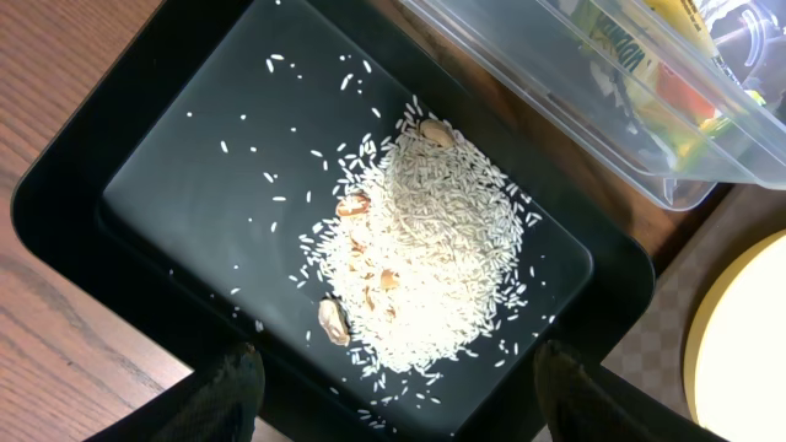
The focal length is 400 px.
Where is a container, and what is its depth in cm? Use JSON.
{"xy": [569, 69], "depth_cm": 20.6}
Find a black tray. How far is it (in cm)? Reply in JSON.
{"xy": [178, 195], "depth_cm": 22.0}
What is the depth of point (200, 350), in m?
0.20
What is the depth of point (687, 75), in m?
0.15
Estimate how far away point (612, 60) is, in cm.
17.2
